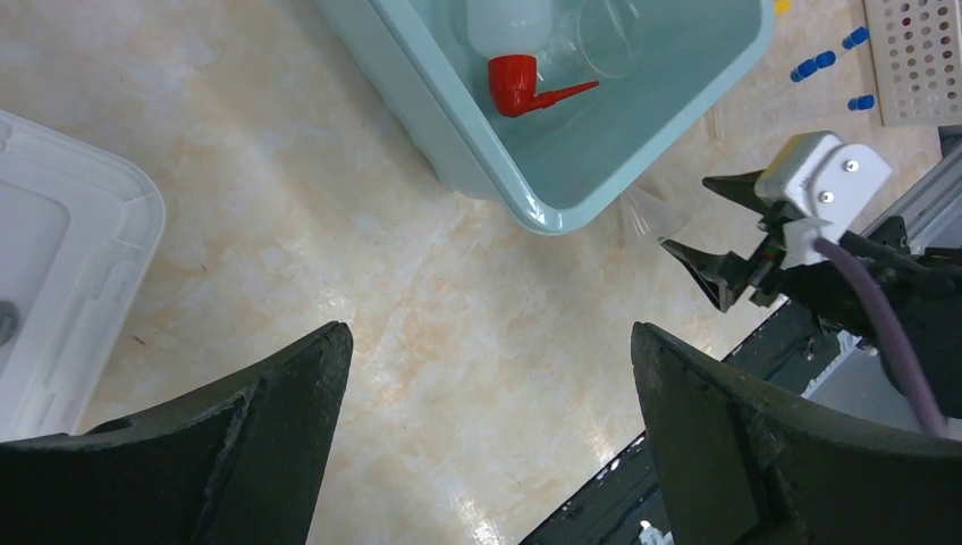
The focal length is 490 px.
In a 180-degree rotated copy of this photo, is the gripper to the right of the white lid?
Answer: No.
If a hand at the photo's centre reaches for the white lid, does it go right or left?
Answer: Left.
